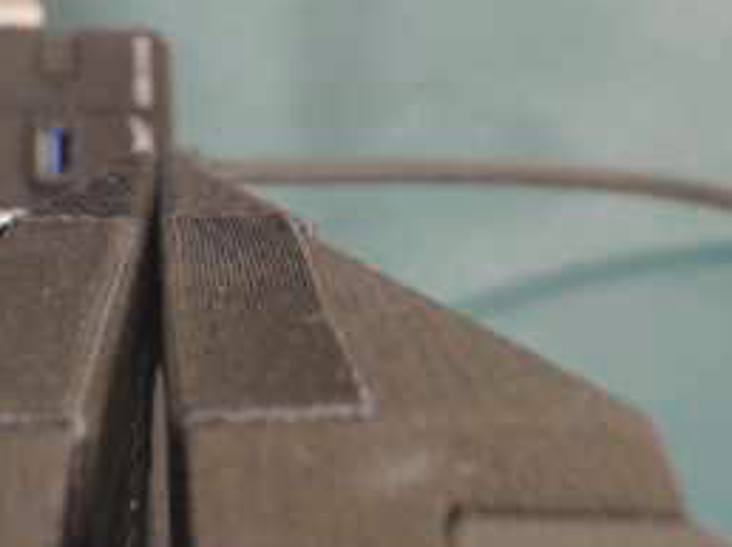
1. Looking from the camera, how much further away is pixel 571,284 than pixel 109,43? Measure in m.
0.055 m.
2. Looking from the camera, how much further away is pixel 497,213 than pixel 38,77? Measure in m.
0.069 m.
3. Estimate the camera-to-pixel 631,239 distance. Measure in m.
0.426 m.
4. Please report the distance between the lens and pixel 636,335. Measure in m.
0.413 m.
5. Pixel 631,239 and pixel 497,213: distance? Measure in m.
0.031 m.
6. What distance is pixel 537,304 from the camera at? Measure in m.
0.413 m.
